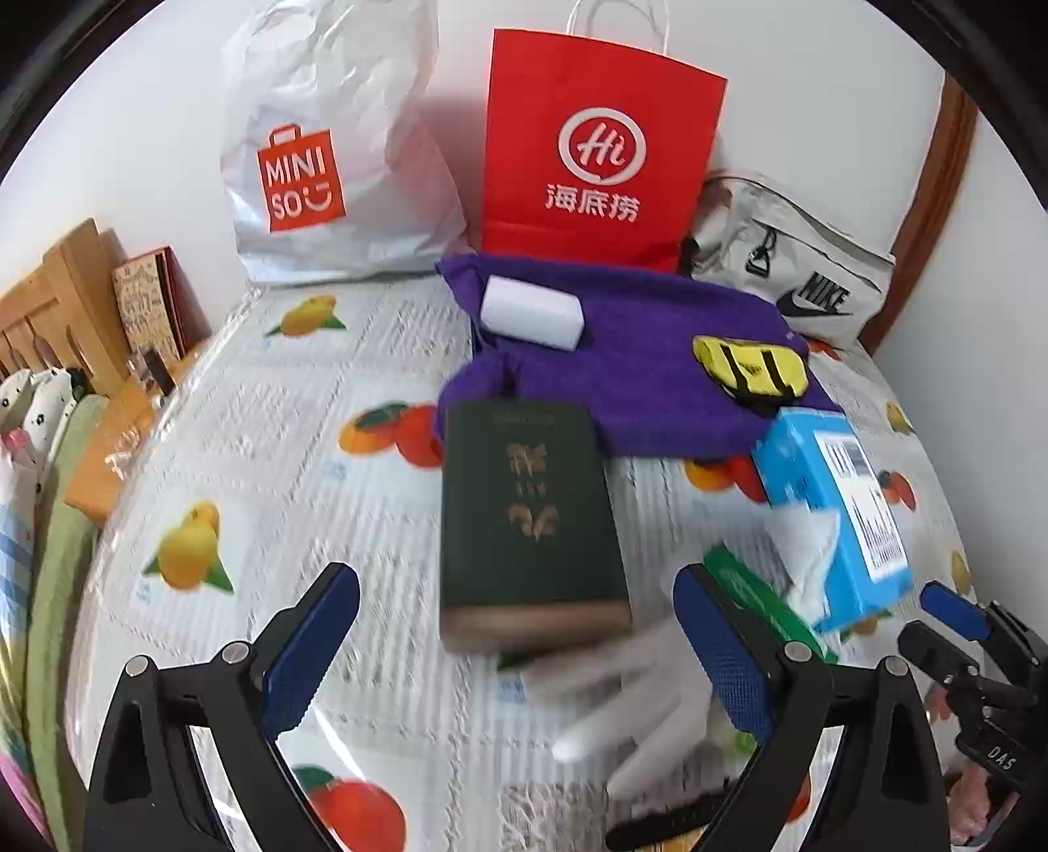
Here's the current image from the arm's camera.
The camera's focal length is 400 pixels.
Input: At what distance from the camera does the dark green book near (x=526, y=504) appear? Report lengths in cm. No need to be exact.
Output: 18
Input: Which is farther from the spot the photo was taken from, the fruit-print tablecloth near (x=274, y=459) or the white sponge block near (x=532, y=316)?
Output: white sponge block
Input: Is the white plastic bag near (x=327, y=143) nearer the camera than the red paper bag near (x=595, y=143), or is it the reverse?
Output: white plastic bag
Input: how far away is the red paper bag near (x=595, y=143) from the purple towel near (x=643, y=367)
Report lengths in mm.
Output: 231
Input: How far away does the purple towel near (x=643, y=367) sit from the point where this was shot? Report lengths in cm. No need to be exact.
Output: 33
